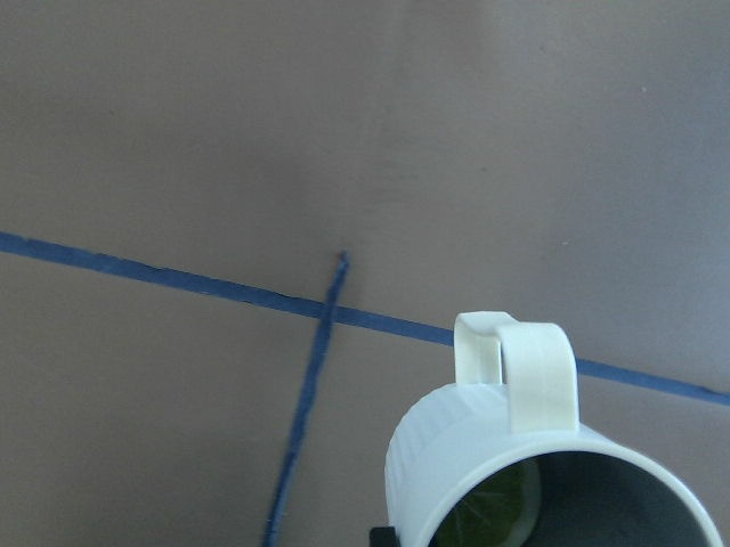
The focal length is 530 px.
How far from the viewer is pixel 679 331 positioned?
38.4 centimetres

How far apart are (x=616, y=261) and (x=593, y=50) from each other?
0.479 feet

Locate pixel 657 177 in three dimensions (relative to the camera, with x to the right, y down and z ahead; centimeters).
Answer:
(20.8, -7.1, 37.8)

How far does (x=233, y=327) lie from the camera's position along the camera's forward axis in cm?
30.3

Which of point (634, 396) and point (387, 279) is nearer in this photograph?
point (387, 279)

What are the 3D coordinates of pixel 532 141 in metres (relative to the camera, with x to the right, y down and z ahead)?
(0.110, -0.089, 0.352)

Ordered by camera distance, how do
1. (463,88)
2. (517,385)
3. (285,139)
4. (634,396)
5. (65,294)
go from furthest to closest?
1. (634,396)
2. (463,88)
3. (285,139)
4. (65,294)
5. (517,385)

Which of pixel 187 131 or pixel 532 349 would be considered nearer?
pixel 532 349

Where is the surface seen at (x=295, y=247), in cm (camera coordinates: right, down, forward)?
(-4.1, -1.7, 31.2)

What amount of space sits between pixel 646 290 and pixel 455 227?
0.152 metres

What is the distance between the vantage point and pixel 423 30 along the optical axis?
0.331 metres

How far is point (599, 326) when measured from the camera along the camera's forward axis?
1.200 ft

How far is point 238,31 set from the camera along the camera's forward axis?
0.992 feet

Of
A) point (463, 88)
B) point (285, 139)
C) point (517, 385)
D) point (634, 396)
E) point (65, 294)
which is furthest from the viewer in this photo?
point (634, 396)

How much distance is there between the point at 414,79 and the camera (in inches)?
12.99

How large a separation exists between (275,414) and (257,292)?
7.2 centimetres

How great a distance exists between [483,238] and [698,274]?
0.176m

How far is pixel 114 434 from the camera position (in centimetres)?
28.8

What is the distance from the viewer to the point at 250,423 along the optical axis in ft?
1.003

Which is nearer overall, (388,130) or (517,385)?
(517,385)

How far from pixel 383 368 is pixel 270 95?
176mm

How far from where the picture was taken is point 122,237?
28.8 cm
